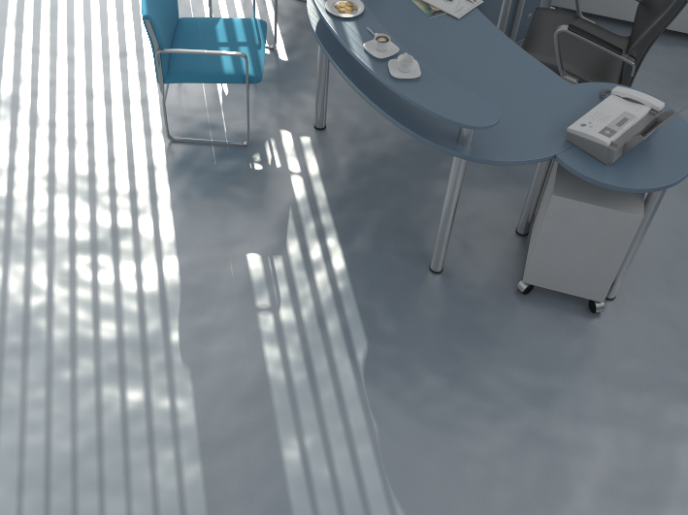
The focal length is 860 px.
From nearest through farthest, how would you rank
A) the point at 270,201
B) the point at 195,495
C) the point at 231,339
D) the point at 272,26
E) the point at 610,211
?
the point at 195,495 < the point at 610,211 < the point at 231,339 < the point at 270,201 < the point at 272,26

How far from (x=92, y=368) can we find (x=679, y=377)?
2.34m

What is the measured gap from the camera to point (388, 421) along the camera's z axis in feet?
10.8

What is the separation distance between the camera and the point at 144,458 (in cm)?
313

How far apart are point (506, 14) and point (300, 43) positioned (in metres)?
1.16

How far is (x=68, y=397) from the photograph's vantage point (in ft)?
10.7

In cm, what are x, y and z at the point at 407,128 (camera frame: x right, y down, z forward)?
(24, -49, 324)

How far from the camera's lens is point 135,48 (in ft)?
15.3

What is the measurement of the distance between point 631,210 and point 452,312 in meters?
0.85

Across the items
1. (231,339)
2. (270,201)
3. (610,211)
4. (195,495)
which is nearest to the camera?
(195,495)

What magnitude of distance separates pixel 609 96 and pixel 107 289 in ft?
7.18

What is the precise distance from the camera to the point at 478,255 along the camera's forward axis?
152 inches

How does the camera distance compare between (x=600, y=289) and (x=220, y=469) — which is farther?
(x=600, y=289)

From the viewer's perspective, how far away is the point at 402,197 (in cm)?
406

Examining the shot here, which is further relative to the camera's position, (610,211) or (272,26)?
(272,26)

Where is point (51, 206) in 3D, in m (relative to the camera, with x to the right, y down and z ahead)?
(-1.31, -0.23, 3.89)

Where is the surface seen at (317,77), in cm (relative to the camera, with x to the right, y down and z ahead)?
(-13, -86, 410)

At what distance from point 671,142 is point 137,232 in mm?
2269

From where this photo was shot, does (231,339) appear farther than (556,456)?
Yes

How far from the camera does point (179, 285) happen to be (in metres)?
3.64

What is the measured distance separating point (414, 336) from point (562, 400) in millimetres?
638

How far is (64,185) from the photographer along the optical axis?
3.97 metres

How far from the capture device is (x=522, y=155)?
3177 mm
